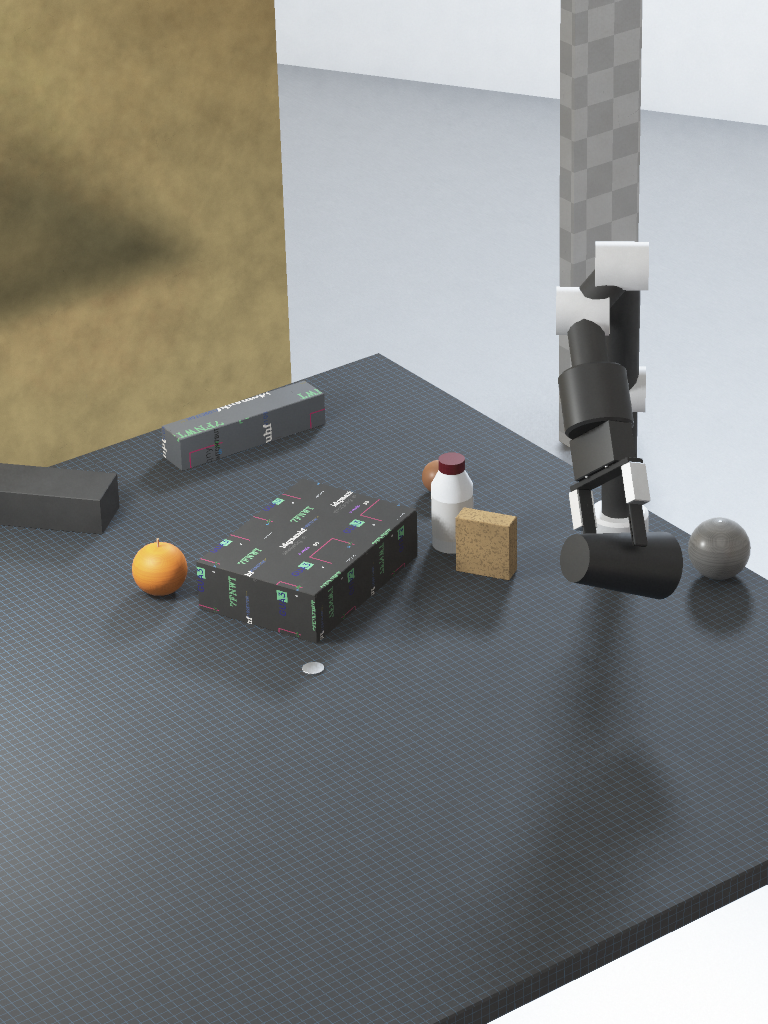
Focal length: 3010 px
From the viewpoint of this photo, the cup is three hundred nine centimetres away.
Measured in 3D, the distance from the cup @ column 624, row 563 to the box @ column 486, row 543 is thirty centimetres.
Lengthwise, the cup comes in at around thirteen centimetres.
To fit around the box @ column 486, row 543, the fingers should spread seven centimetres.
